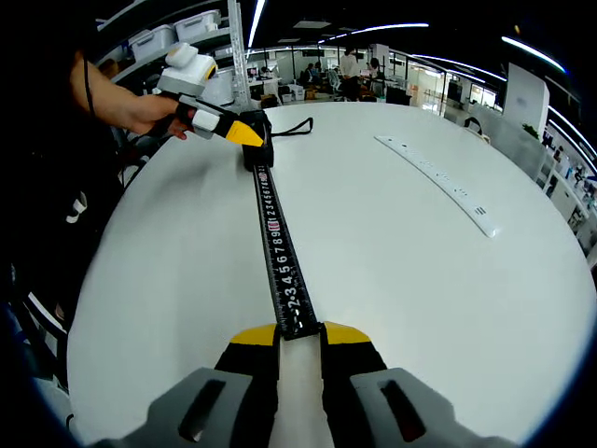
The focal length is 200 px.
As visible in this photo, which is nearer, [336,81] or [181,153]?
[181,153]

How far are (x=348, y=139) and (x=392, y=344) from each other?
13.80 inches

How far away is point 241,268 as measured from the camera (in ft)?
0.527

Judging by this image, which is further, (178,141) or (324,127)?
(178,141)

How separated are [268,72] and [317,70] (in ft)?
5.171

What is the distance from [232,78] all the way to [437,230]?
1.403 m

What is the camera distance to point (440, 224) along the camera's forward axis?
0.181 m

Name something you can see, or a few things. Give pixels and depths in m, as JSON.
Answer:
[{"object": "blade", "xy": [277, 246], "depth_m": 0.164}]

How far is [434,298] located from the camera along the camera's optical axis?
0.417 feet

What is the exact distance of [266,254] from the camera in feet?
0.530

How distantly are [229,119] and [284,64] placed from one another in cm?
621.1

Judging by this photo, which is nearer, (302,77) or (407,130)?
(407,130)

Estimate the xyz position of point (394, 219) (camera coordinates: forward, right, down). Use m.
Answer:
(0.190, 0.096, -0.011)

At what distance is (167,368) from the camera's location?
9.6 cm

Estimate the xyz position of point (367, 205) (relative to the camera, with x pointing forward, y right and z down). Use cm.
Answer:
(20.7, 7.2, -2.7)

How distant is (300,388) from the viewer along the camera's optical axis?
0.309 ft

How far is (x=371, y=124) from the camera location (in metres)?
0.427

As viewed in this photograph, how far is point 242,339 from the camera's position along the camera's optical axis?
0.272 ft
